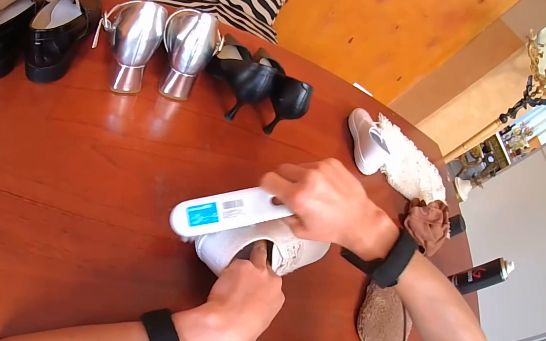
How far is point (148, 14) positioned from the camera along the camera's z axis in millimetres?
308

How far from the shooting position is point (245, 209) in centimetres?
29.1

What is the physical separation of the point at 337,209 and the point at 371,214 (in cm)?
3.7

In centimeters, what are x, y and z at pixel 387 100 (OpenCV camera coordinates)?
(74.9, -46.4, 183.5)

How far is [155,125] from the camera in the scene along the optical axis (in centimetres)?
48.5

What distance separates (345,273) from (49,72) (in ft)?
1.683

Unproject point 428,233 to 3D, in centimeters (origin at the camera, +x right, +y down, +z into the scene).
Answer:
(32.9, 11.6, 56.1)

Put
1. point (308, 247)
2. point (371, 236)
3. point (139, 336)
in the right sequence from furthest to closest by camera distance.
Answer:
point (308, 247), point (371, 236), point (139, 336)

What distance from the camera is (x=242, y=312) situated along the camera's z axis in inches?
8.84

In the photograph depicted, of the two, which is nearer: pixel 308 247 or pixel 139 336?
pixel 139 336

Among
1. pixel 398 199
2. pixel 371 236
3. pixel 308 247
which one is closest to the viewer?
pixel 371 236

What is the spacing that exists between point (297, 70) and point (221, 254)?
48.1cm

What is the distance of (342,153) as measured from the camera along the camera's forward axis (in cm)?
58.7

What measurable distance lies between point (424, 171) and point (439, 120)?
1194mm

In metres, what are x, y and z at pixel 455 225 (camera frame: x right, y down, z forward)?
(0.506, 0.127, 0.711)

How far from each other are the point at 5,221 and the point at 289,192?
0.292 meters

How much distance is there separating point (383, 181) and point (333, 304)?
0.329 m

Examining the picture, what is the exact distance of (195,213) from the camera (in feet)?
0.920

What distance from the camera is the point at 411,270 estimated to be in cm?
25.3

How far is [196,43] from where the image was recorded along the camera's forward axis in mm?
356

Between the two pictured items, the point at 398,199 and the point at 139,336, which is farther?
the point at 398,199

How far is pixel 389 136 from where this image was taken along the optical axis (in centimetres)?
74.2
